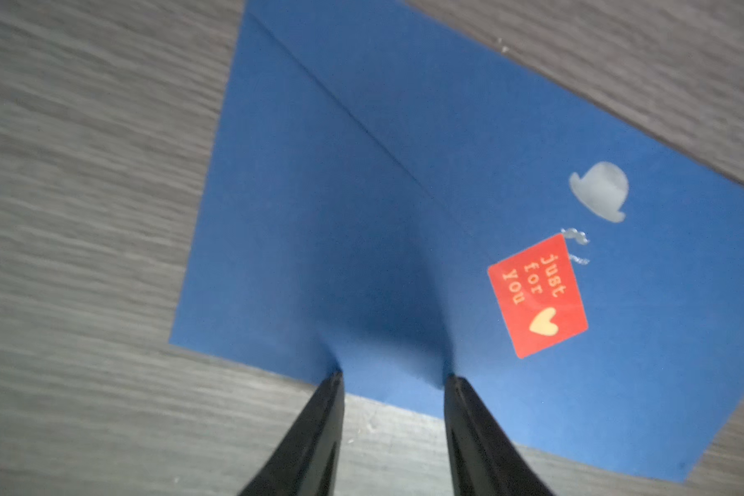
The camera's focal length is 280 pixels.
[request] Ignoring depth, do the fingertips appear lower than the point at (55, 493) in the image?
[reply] no
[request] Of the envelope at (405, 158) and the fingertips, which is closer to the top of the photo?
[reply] the envelope at (405, 158)
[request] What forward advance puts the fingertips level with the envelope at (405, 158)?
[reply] 0.020m
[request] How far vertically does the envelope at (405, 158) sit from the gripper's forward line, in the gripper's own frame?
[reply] 0.071m up
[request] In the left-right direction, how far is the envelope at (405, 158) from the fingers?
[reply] 0.005m right
